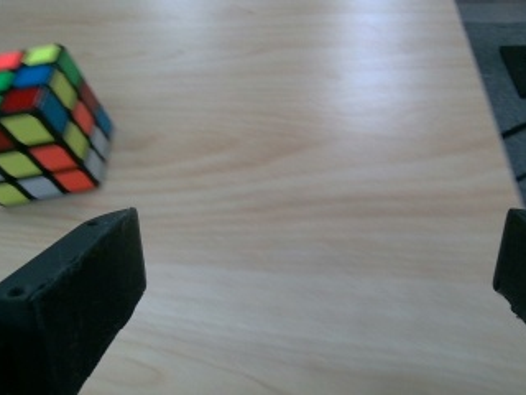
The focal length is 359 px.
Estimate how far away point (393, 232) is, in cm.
16.5
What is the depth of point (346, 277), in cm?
15.4
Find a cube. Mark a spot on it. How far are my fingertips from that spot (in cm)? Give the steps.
Where the fingertips would meet: pixel (316, 218), depth ≈ 11.2 cm
Cube: pixel (19, 124), depth ≈ 16.1 cm
Forward = object depth - fingertip depth = 16.1 - 11.2 = 4.9 cm
Right of the fingertips ≈ -13.1 cm
Down from the fingertips ≈ -4.0 cm
Distance = sqrt(forward^2 + right^2 + down^2) = sqrt(4.9^2 + (-13.1)^2 + (-4.0)^2) = 14.5 cm
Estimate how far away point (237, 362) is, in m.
0.137
